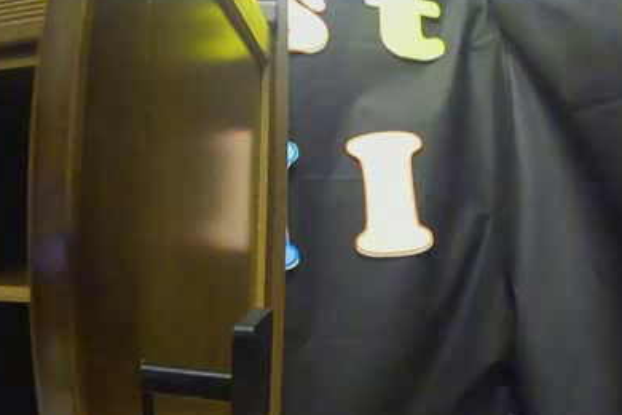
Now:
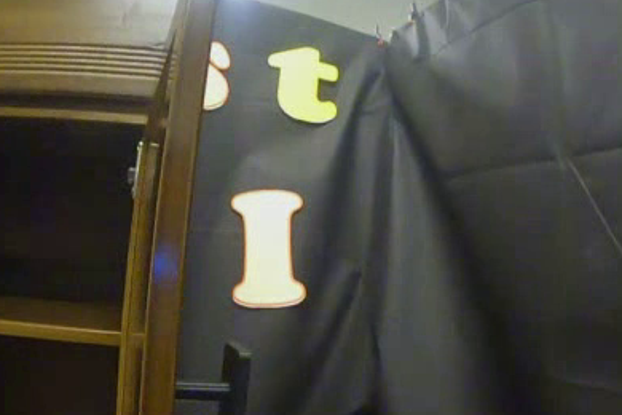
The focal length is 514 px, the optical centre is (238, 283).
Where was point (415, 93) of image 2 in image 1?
[525, 25]
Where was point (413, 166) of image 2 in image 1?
[535, 101]
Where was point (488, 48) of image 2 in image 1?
out of view
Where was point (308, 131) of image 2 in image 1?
[418, 69]
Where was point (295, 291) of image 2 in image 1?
[422, 237]
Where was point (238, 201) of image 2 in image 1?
[353, 145]
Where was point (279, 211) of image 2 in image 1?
[398, 153]
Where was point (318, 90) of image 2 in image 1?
[421, 27]
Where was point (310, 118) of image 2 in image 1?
[417, 56]
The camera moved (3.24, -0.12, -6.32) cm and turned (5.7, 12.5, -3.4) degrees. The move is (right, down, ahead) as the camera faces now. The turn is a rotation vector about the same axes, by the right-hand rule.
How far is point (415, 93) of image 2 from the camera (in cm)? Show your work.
Same point in image 1: (525, 25)
Lens distortion: too large to triangulate
Depth ≈ 114.4 cm
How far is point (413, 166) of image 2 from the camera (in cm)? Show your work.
Same point in image 1: (535, 101)
Lens distortion: too large to triangulate
Depth ≈ 113.2 cm
